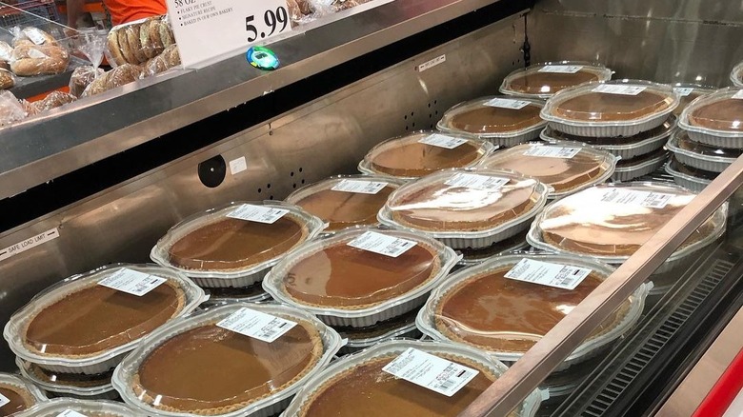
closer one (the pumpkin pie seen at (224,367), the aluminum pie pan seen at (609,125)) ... pumpkin pie
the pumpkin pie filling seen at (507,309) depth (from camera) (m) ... 1.75
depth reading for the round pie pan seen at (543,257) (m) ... 1.85
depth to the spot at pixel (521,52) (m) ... 2.85
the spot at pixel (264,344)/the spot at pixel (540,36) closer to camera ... spot at pixel (264,344)
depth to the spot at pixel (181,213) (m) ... 2.08
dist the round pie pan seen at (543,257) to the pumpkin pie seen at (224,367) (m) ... 0.57
